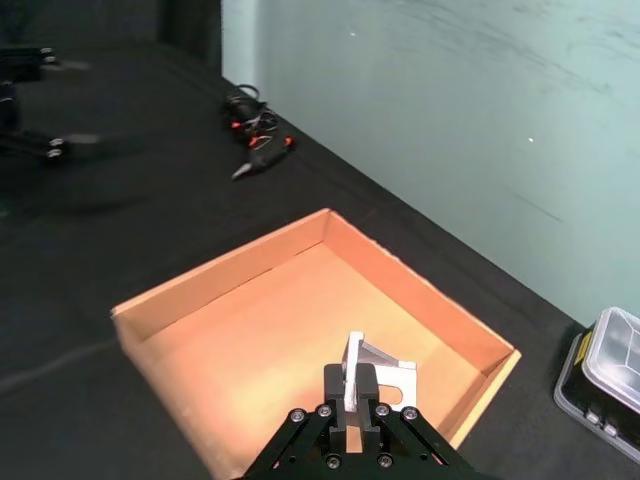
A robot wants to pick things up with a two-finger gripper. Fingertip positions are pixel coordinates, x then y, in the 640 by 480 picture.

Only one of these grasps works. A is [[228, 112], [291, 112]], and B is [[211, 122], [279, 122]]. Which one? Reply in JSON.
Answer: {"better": "B", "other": "finger_hits_object"}

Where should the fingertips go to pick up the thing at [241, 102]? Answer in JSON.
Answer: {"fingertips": [[226, 132], [295, 135]]}

